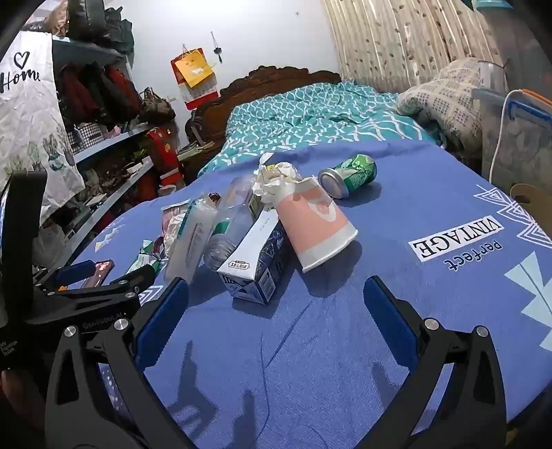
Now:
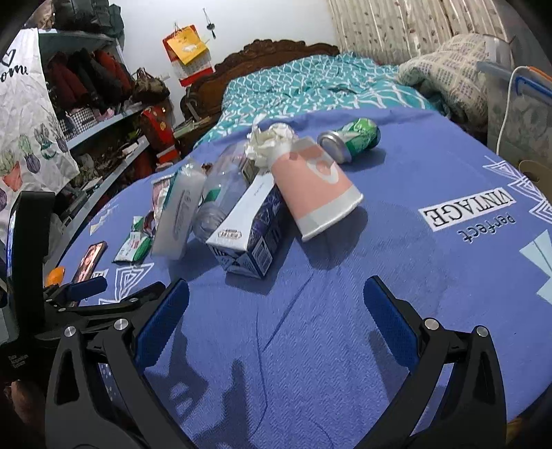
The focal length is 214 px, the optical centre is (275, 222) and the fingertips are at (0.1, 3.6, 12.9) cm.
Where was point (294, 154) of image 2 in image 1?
[297, 195]
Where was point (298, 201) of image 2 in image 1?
[299, 237]
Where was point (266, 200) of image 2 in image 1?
[271, 236]
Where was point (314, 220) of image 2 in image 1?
[313, 255]
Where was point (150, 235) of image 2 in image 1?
[159, 258]
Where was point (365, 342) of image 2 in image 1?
[355, 359]
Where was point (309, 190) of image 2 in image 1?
[309, 227]
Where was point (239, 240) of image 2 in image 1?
[247, 270]
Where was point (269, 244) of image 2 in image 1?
[273, 274]
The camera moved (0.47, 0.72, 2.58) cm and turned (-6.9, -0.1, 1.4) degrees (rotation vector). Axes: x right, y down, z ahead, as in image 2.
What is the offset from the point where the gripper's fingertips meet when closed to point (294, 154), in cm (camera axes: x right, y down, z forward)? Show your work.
Same point in image 1: (297, 195)
Lens distortion: too large to triangulate
Estimated depth ≈ 18.2 cm
Right of the camera ≈ 1.7 cm
Down from the camera ≈ -6.0 cm
Offset = (right, down, depth) - fingertips = (1.7, -6.0, 18.2) - (0.1, 3.6, 12.9) = (1.6, -9.6, 5.3) cm
Would closing now pinch that exact spot? no
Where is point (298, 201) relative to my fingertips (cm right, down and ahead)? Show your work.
Same point in image 1: (299, 237)
Lens distortion: small
Without the rotation = (299, 237) rotated by (6.9, 0.1, -1.4) degrees = (299, 211)
Parallax in y = 211 - 201 = 10 px
Pixels from centre = 211 - 222 = -11 px
Depth = (focal length * move down - pixels from centre * move ahead) / parallax = (214 * 0.72 - (-11) * 2.58) / 10 = (154.08 - (-28.38)) / 10 = 182.46 / 10 = 18.2 cm
Right of the camera = (x - centre x) * depth / focal length = (298 - 275) * 18.2 / 214 = 2.0 cm
Down from the camera = (y - centre y) * depth / focal length = (201 - 222) * 18.2 / 214 = -1.8 cm
Offset = (right, down, depth) - fingertips = (2.0, -1.8, 18.2) - (0.1, 3.6, 12.9) = (1.9, -5.4, 5.3) cm
Would closing now pinch that exact spot? no
